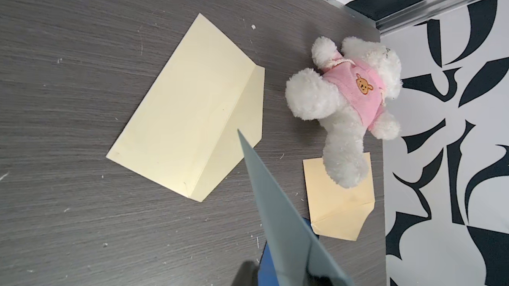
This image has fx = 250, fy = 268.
1. A lid slides in horizontally and hides the cream envelope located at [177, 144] only after hiding the plush bear. From which side of the image does it enter: left or right?
A) left
B) right
B
2. Suppose the plush bear stays put and the cream envelope gets nudged away from it. Seen from the camera, does the cream envelope slide right or left?
A) right
B) left
B
